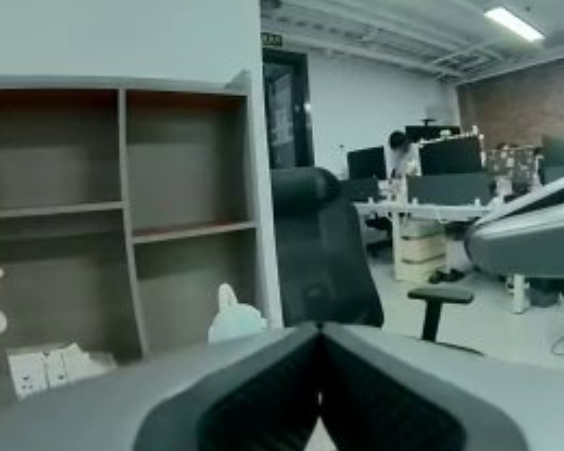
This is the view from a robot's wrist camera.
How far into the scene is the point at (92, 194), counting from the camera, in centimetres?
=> 63.0 cm.
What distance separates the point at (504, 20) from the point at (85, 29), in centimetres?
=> 349.0 cm.
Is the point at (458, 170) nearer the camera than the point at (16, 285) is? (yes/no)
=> No.
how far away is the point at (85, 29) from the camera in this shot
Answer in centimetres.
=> 57.8 cm.
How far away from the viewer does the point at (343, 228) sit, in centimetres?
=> 128.2 cm.
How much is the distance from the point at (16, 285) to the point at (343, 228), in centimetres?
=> 105.6 cm.
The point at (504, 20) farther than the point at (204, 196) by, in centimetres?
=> 159.1 cm.
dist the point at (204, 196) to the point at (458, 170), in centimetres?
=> 214.2 cm.
